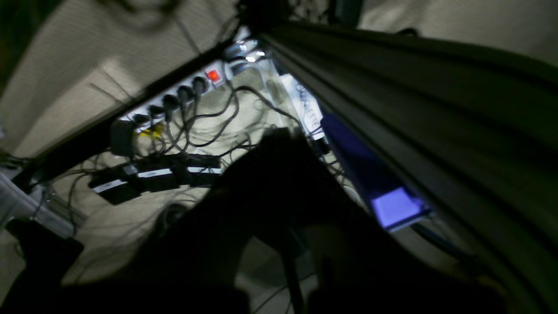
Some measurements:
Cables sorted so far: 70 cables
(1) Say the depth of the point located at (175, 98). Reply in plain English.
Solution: The estimated depth of the point located at (175, 98) from the camera is 571 millimetres.
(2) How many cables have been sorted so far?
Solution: So far, 70 cables have been sorted.
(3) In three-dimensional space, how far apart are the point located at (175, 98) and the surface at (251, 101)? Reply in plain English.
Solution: From the point located at (175, 98) to the surface at (251, 101) it is 203 millimetres.
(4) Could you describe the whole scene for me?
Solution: The view is dark and a bit blurry, with a power strip, plugs and many tangled black cables lying on a pale surface. A long ridged panel runs along the right side, with a bright bluish patch beside it. Dark shapes fill much of the lower part of the picture.
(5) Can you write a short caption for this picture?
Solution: A dim, cluttered floor with a power strip and a tangle of dark cables.
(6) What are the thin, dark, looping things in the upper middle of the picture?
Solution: Electrical cables
